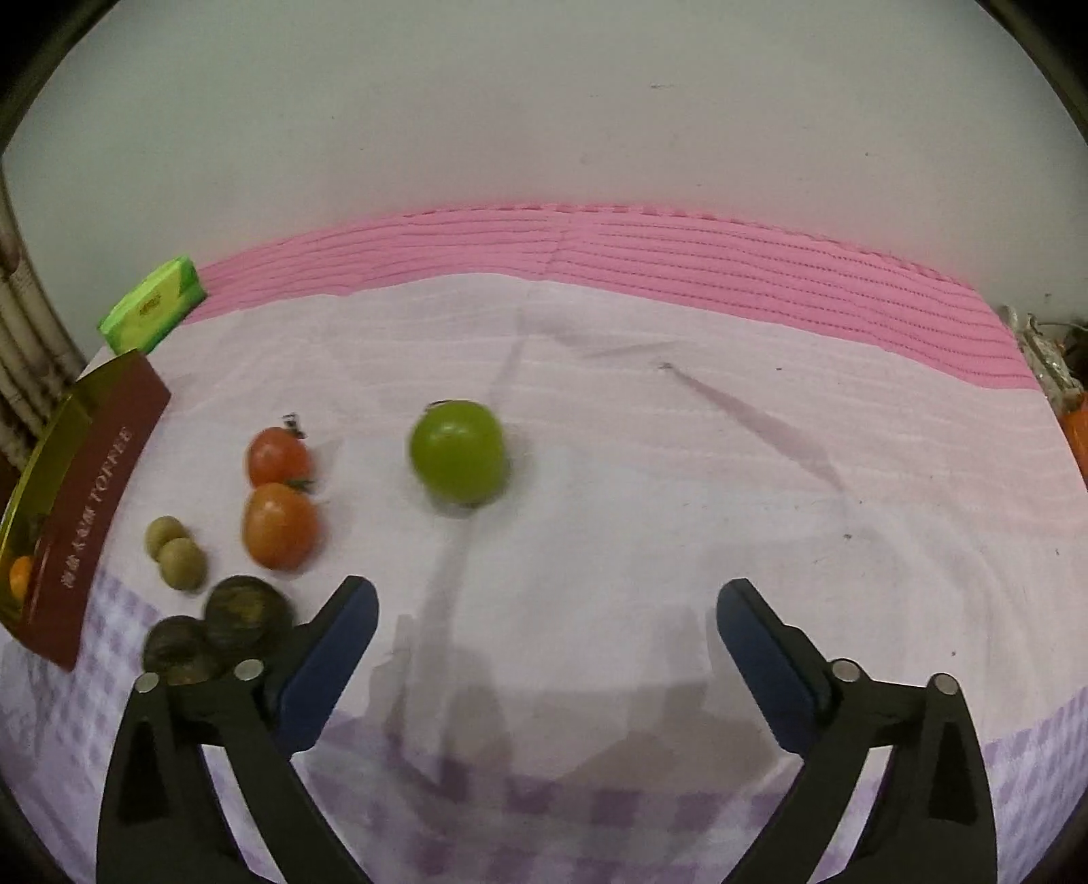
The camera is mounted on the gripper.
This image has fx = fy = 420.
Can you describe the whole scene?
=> A two-fingered gripper reaches over a pale cloth with a pink ribbed band at the far end and purple checks at the near end. Several small round items, some orange-red and some green or dark, sit mostly on the left, near an open brown box and a bright green packet. The right side of the cloth is mostly empty, and a plain pale surface fills the background.
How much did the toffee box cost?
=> Can't tell from the photo.
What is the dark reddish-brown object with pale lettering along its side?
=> An open toffee box.
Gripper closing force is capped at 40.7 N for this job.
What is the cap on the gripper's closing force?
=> The closing force is capped at 40.7 N.
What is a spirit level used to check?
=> It checks whether a surface is perfectly horizontal or vertical.
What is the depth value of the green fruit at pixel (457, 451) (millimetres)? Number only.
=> 138
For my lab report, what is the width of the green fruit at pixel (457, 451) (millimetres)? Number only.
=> 35
